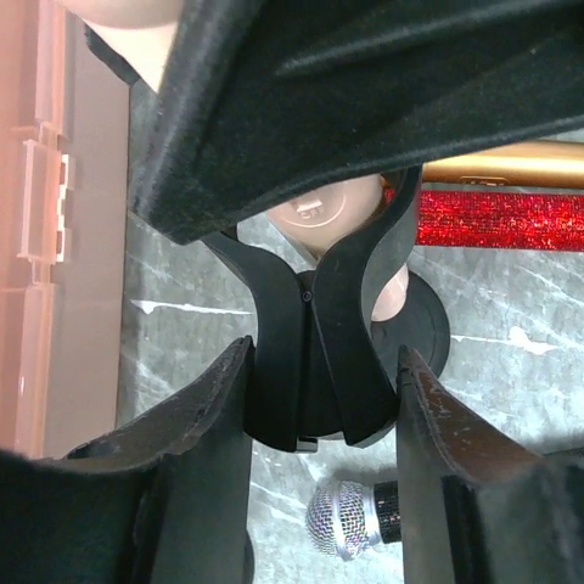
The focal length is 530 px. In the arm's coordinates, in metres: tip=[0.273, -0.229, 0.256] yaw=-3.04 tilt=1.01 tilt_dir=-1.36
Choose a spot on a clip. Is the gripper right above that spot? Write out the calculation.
Clip: at (344, 280)
Going straight down, the gripper lands at: (332, 356)
Offset right in the picture ≈ 0.008 m
Offset up in the picture ≈ 0.018 m
Picture right, in the arm's axes = (cos(yaw), sin(yaw)) = (cos(-3.04), sin(-3.04)) = (-0.995, -0.101)
Picture up, in the arm's axes = (-sin(yaw), cos(yaw)) = (0.101, -0.995)
Move = offset right · picture right + offset up · picture up = 0.008 · (-0.995, -0.101) + 0.018 · (0.101, -0.995) = (-0.006, -0.019) m
Goal = tip + move = (0.273, -0.229) + (-0.006, -0.019) = (0.267, -0.248) m
Length of the move = √((-0.006)² + (-0.019)²) = 0.01992 m
Lined up (within 0.02 m)? 0.01992 < 0.02, so yes
